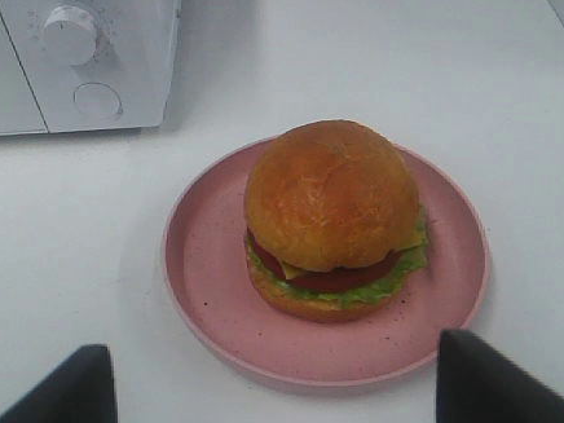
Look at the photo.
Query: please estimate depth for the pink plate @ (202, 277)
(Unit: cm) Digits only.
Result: 40.6
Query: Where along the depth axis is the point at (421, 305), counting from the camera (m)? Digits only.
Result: 0.389
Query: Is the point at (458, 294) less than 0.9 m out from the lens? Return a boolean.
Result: True
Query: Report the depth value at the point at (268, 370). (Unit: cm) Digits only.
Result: 36.4
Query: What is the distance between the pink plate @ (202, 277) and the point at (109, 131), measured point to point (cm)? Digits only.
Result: 18.6
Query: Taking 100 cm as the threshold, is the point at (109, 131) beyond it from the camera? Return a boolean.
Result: False
